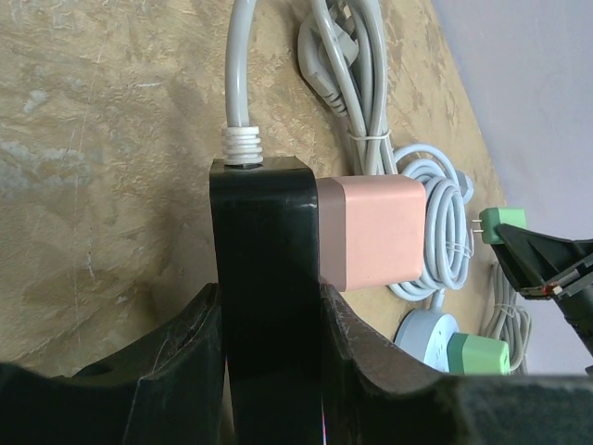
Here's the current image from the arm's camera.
Seen from the camera, point (236,297) lies at a depth of 11.8 centimetres.
In the real scene, point (371,335) and point (345,109) are separated by 18.0 centimetres, point to point.
The camera depth at point (371,335) is 9.4 centimetres.
From point (264,227) to point (236,297) it is 2.3 centimetres.
The distance between the lens and point (265,208) is 11.2 centimetres.
The estimated depth of point (345,109) from the camera is 24.6 centimetres.
Point (292,374) and point (265,208) are 5.5 centimetres apart.
